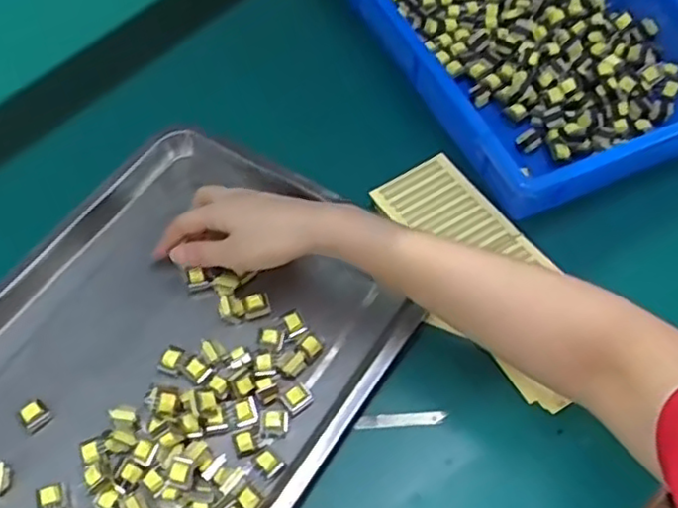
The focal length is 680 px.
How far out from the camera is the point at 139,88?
3.502ft

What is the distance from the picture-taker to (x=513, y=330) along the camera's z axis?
1.405ft

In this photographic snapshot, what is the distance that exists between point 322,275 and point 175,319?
122 mm

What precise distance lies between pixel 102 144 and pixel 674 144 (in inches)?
32.23

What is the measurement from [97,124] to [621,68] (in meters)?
0.771

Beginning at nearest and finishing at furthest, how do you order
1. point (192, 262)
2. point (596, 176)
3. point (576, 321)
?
point (576, 321) < point (192, 262) < point (596, 176)

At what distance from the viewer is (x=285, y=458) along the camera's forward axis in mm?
465

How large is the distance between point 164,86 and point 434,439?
783 millimetres

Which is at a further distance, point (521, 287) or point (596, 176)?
point (596, 176)

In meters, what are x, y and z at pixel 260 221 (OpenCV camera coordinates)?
(-0.056, -0.022, 0.483)

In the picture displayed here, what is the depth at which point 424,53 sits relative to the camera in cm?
60.7

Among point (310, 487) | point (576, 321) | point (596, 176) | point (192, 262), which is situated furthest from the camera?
point (596, 176)

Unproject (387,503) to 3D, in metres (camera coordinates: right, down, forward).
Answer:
(0.032, 0.168, 0.452)

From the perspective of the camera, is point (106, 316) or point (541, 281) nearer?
point (541, 281)

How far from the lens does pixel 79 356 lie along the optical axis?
51.9cm

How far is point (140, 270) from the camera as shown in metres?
0.555

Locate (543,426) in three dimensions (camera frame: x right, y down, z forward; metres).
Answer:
(0.143, 0.122, 0.488)

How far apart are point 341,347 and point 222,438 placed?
0.116 meters

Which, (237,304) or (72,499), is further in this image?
(237,304)

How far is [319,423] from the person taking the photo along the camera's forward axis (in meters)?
0.471

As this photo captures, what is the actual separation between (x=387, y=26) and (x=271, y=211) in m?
0.257

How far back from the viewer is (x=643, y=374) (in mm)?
381

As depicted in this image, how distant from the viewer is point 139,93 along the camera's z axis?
3.512 ft
